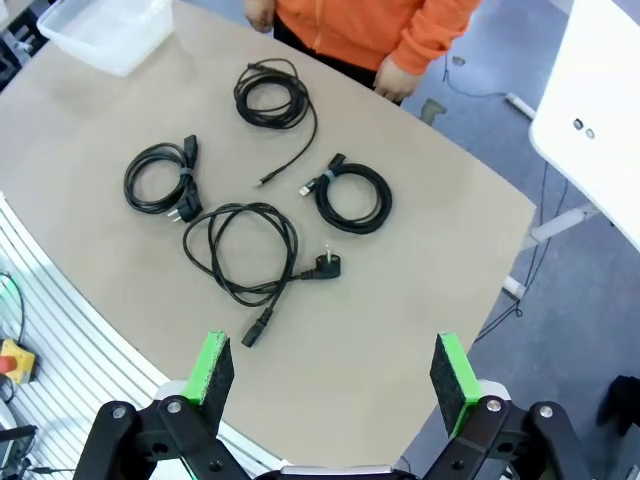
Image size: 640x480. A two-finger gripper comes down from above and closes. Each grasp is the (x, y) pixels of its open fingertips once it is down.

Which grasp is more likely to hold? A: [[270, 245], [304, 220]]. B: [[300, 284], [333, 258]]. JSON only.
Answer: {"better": "A", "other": "too_narrow"}

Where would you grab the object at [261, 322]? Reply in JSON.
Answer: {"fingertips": [[277, 243], [302, 230]]}

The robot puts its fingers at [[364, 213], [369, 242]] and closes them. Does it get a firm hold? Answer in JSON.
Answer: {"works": true}

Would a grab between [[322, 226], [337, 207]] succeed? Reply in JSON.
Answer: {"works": true}

